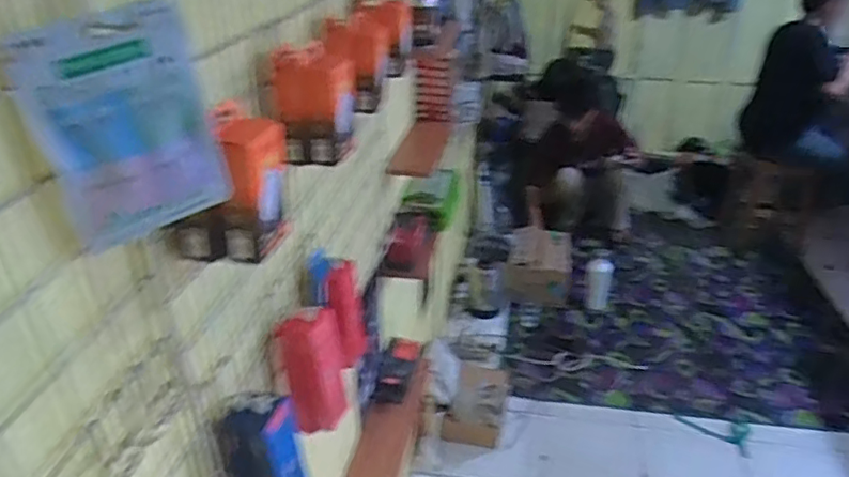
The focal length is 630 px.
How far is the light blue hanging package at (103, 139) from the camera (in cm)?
40.9
